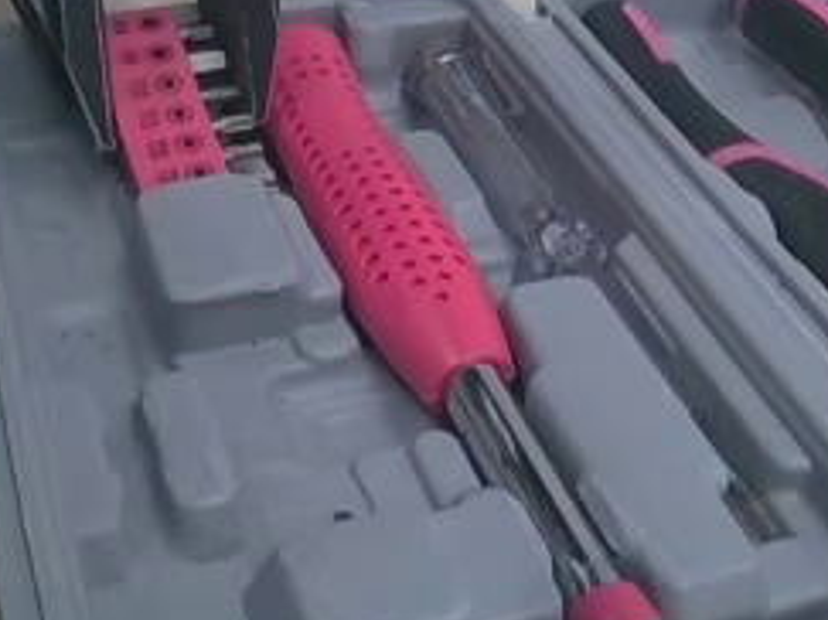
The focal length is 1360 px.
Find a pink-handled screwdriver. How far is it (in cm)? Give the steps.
Pixel: (420, 294)
Edges: (395, 372), (495, 314)
Span in the image = sqrt((495 - 395)^2 + (372 - 314)^2) = 116 px
True span: about 1.8 cm
Distance = focal length * true span / span in the image = 1360 * 1.8 / 116 = 21.1 cm
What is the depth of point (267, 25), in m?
0.246
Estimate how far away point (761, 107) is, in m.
0.266
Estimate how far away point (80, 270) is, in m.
0.221
